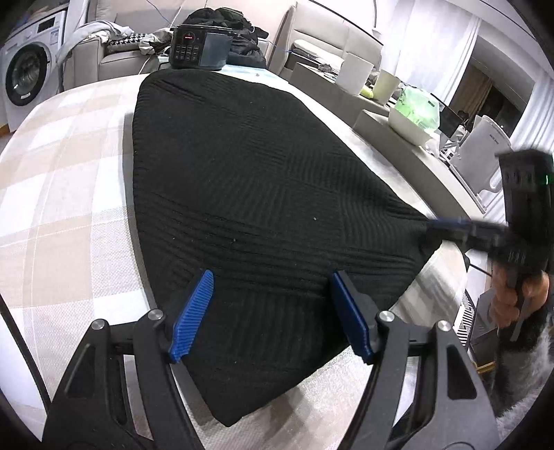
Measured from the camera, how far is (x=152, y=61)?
1030 millimetres

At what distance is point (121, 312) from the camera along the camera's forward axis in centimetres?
12.0

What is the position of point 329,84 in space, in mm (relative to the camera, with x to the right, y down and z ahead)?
(221, -505, 676)

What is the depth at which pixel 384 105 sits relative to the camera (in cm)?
73.9

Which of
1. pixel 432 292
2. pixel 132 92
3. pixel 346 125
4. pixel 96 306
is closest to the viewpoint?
pixel 96 306

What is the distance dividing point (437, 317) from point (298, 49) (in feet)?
9.232

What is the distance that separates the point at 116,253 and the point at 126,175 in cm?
10.0

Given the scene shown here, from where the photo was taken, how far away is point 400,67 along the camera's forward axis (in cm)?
261.6

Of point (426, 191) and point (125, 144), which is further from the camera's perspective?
point (426, 191)

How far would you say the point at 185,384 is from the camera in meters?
0.100

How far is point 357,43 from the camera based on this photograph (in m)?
2.349

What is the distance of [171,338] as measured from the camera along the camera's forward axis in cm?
6.6

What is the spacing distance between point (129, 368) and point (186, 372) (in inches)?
1.64

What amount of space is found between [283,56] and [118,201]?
278.6 centimetres

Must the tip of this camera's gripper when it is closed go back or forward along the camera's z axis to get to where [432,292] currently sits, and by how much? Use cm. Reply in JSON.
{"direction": "forward", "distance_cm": 9.6}

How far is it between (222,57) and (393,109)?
0.869 metres

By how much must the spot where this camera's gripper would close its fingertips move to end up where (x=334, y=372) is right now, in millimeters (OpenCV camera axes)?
(53, 92, 7)

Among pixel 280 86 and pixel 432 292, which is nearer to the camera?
pixel 432 292

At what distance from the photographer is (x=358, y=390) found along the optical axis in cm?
12.9

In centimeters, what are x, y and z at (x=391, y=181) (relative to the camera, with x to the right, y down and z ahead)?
(24.5, -7.5, 38.3)

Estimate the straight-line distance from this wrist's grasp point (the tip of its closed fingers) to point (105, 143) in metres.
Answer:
0.286

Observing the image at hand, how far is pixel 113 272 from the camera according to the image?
0.450 ft

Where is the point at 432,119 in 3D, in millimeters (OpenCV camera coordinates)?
(347, -212, 323)

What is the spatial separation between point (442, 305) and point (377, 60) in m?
4.294

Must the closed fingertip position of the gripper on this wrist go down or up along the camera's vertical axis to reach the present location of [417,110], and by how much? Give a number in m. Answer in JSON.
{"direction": "up", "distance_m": 0.268}

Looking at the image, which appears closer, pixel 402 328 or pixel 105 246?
pixel 402 328

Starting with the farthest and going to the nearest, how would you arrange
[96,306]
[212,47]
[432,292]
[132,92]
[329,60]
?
[329,60]
[212,47]
[132,92]
[432,292]
[96,306]
